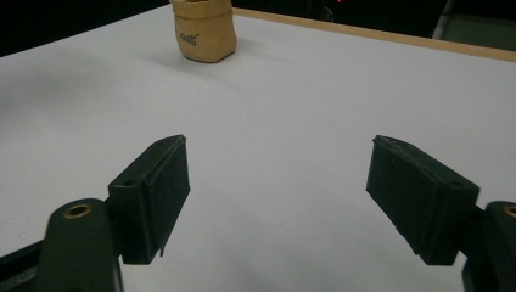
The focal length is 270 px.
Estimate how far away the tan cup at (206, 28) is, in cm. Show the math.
True size ≈ 7.8 cm
Edge pixels: (175, 33), (233, 25)
Size in the image = √((233 − 175)² + (33 − 25)²) = 59 px
Distance from the camera = focal length × true size ÷ size in the image = 270 × 7.8 ÷ 59 = 35.7 cm
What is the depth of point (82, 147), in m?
0.24
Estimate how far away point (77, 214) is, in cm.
6.5
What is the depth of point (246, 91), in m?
0.29
